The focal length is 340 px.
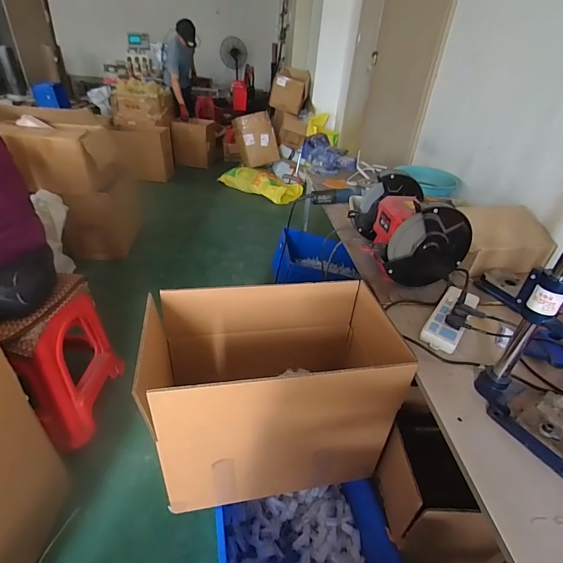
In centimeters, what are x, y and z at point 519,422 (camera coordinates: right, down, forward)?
(42.1, 24.9, 60.6)

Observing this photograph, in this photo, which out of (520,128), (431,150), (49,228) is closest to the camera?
(520,128)

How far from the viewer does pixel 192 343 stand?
3.166 ft

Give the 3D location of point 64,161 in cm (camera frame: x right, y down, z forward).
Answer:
(-127.4, -70.6, 201.3)

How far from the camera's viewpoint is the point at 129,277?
2.403 m

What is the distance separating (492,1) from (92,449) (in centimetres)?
237.8

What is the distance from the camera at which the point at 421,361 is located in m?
0.724

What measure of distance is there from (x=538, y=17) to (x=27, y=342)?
2.027 m

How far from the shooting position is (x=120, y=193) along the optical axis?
2.211m

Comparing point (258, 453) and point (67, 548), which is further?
point (67, 548)

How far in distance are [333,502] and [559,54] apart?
1.623m

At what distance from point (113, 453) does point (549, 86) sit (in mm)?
1936

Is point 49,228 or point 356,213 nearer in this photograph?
point 356,213

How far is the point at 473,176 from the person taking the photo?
144.4cm

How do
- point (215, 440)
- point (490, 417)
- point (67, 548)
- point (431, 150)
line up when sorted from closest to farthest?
1. point (490, 417)
2. point (215, 440)
3. point (67, 548)
4. point (431, 150)

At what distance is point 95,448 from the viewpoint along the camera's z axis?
122.0 cm

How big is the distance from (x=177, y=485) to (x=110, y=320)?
1.906 meters

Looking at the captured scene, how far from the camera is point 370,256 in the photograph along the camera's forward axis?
3.635 ft

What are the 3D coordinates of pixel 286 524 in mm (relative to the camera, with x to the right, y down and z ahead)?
(15, 728, 1025)

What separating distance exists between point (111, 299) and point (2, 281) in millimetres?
1558

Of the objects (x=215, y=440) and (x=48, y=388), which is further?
(x=48, y=388)

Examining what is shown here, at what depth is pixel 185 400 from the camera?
61.6 centimetres

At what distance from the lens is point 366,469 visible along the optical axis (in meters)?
0.916
